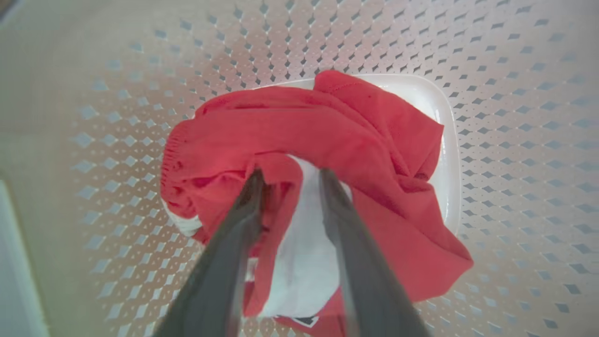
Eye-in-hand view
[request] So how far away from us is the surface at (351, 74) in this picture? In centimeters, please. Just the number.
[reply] 20.4
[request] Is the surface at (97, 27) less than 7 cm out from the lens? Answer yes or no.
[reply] No.
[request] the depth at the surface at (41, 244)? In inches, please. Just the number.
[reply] 3.2
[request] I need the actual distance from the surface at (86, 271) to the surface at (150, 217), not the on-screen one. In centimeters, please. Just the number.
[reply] 4.6
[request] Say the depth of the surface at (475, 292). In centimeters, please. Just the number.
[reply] 18.2
